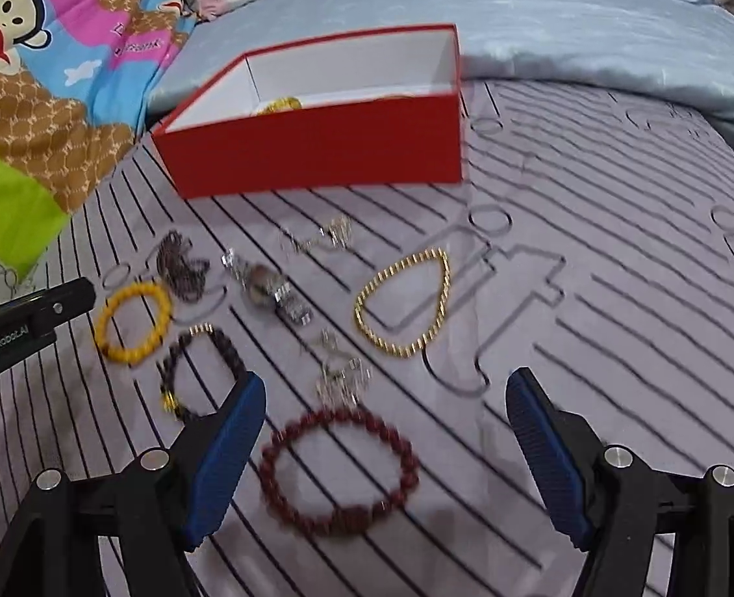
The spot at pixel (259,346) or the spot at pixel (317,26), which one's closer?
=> The spot at pixel (259,346).
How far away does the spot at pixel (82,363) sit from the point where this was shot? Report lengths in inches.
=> ~8.7 inches.
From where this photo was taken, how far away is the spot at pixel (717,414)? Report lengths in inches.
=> ~5.1 inches.
